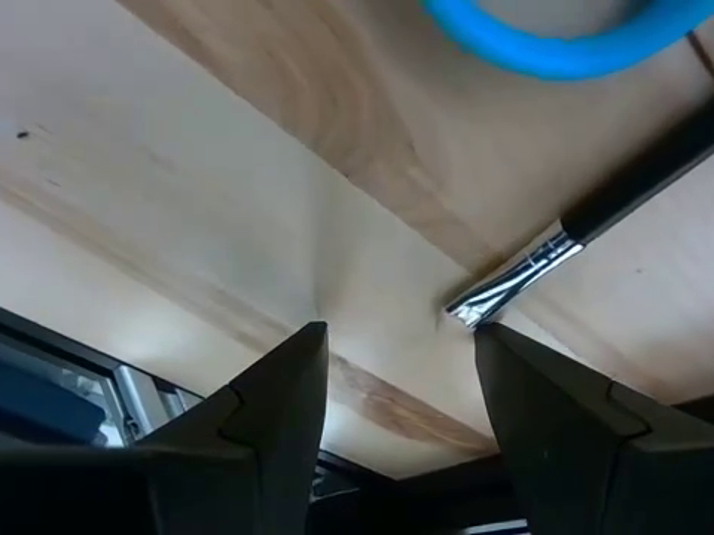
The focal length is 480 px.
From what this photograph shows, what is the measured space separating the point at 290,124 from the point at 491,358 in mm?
65

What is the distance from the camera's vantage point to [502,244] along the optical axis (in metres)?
0.075

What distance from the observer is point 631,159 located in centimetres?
6.1

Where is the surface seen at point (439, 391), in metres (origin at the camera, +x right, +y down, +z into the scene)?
(0.019, 0.029, 0.111)

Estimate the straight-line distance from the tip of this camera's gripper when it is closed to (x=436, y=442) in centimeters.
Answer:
3.7

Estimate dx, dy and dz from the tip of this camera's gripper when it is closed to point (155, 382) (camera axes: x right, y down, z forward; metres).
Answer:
(-0.063, 0.011, 0.012)

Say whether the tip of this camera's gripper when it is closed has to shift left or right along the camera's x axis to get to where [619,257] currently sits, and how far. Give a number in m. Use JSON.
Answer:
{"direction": "right", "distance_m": 0.028}

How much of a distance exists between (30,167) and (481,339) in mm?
82

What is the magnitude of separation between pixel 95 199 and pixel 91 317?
37 mm

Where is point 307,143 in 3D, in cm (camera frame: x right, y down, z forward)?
(-0.7, -1.7, 6.5)

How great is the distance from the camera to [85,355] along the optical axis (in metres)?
0.115

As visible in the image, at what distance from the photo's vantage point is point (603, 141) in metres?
0.060

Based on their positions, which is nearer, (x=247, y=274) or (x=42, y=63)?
(x=42, y=63)

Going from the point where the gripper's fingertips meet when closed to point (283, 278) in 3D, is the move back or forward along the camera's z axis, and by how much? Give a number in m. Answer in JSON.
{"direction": "back", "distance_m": 0.023}

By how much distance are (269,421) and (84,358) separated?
0.245 feet

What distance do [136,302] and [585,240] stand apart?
0.267ft

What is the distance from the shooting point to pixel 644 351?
0.304 feet

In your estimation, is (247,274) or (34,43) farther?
(247,274)

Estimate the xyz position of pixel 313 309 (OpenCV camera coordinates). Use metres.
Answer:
(-0.008, 0.008, 0.091)

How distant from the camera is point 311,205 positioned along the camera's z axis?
0.072 m

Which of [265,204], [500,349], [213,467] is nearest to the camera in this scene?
[213,467]

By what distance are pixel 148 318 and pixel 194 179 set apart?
0.041 meters

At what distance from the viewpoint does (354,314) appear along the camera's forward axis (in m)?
0.091

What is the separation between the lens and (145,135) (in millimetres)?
66

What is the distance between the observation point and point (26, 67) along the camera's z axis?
0.060 meters

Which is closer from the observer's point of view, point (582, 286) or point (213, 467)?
point (213, 467)

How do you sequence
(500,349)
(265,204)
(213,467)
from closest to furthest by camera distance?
(213,467) < (265,204) < (500,349)
